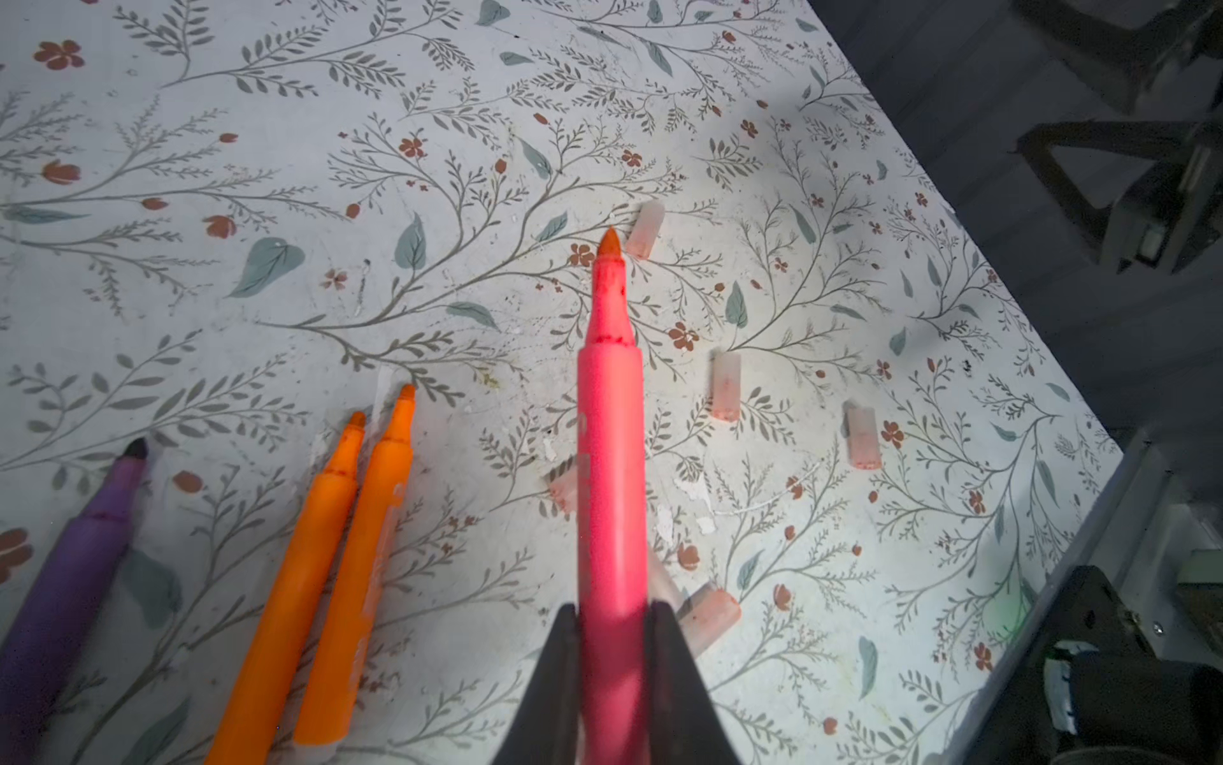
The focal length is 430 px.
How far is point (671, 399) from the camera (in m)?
0.240
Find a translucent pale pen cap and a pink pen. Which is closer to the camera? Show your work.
Translucent pale pen cap: pixel (639, 245), depth ~ 26.3 cm
Pink pen: pixel (613, 572), depth ~ 8.3 cm
Compare the depths: 8.3 < 26.3
Closer to the camera: pink pen
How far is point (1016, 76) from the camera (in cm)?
40.9
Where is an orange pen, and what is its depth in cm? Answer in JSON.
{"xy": [269, 667], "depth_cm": 13.9}
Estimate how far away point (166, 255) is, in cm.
17.8
